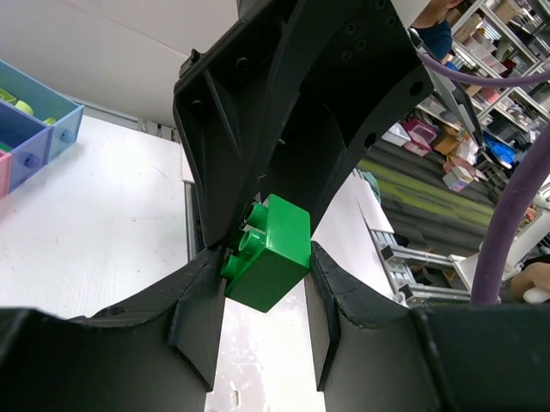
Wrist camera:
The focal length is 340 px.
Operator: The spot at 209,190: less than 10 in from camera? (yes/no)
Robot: yes
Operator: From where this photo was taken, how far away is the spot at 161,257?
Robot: Maybe 19.8 in.
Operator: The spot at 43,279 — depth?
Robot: Estimated at 15.6 in.
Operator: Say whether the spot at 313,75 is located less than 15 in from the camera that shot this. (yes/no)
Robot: yes
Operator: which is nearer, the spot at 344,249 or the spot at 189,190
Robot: the spot at 189,190
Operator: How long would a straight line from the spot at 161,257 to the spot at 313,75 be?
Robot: My estimate is 16.3 in.
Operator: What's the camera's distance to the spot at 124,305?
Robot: It's about 3.1 in away.
